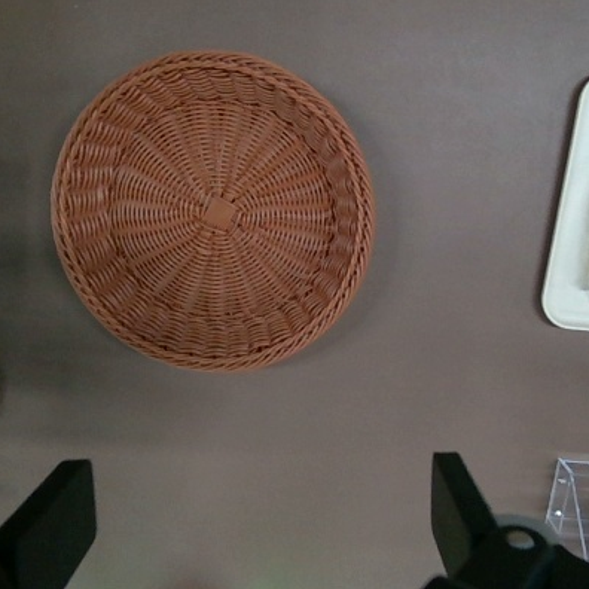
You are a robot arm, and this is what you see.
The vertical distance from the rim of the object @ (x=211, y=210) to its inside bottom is 43 millimeters.
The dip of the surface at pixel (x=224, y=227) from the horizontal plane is 2 degrees.
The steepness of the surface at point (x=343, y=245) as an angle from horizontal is 57 degrees.
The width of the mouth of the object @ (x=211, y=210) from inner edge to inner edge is 279 millimeters.
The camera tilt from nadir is 15 degrees.
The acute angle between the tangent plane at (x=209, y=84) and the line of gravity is 43 degrees.
